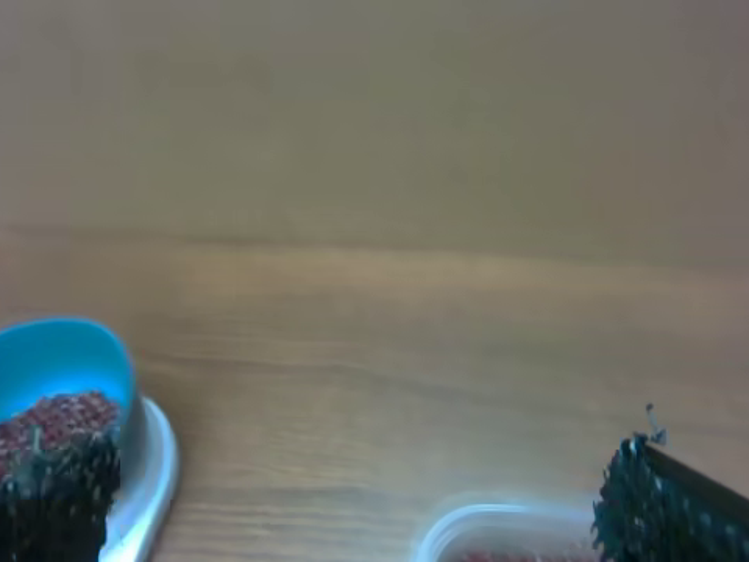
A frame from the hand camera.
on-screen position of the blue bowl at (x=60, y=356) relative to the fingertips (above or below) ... above
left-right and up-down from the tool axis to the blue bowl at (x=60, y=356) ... 23.4 cm left, 14.1 cm down
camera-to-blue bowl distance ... 38.2 cm
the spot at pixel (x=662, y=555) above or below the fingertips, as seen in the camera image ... below
